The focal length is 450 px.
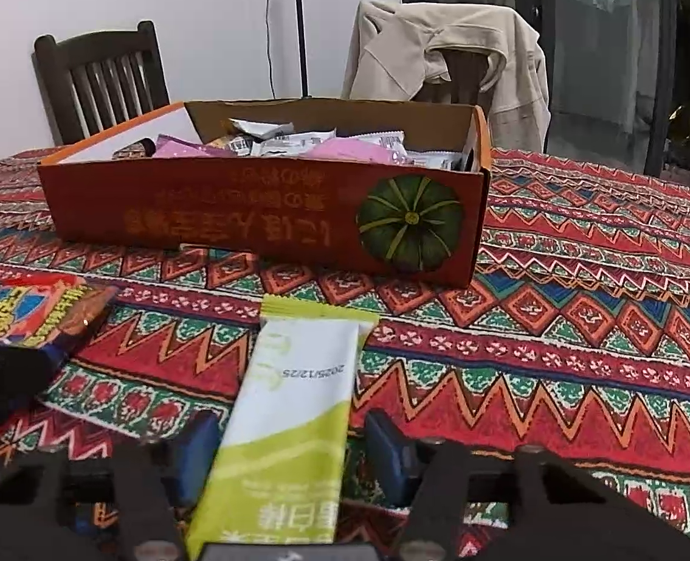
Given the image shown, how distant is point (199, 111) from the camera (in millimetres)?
468

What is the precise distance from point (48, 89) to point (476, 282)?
91.7cm

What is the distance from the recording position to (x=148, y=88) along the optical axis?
3.385 ft

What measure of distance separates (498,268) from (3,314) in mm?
292

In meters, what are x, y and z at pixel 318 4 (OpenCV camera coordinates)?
(-0.070, -1.070, 1.515)

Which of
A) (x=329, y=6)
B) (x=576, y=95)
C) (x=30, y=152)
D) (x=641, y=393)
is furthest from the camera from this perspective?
(x=576, y=95)

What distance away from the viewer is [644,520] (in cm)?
5.5

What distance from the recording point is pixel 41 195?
0.434 m

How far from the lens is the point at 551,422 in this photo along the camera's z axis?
0.552 ft

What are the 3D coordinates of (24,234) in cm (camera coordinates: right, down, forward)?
(-29.4, -4.9, 34.1)

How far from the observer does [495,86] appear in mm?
1038

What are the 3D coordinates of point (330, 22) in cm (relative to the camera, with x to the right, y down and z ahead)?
(-3.0, -100.5, 155.8)

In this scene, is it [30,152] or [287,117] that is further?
[30,152]

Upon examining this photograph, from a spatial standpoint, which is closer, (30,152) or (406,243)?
(406,243)

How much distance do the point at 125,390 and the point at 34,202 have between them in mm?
366

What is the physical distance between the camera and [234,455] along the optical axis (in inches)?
5.01

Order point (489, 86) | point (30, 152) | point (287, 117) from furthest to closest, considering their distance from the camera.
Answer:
point (489, 86) > point (30, 152) > point (287, 117)

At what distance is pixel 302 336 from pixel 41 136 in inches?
35.39

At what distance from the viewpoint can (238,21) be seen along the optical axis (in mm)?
1369

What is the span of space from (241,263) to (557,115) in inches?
78.42

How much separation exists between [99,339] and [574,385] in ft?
0.786

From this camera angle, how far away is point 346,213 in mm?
247

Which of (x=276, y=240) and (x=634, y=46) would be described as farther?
(x=634, y=46)
